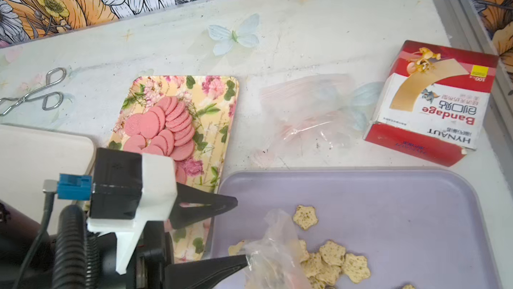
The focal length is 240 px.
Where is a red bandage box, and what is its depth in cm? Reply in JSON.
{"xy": [427, 119], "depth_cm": 28.9}
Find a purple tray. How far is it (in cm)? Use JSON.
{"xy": [403, 217], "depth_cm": 29.3}
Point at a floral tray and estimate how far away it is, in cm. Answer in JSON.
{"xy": [208, 93], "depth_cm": 42.0}
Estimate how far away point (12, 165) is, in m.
0.458
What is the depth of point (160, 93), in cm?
44.2
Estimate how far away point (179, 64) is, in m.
0.467
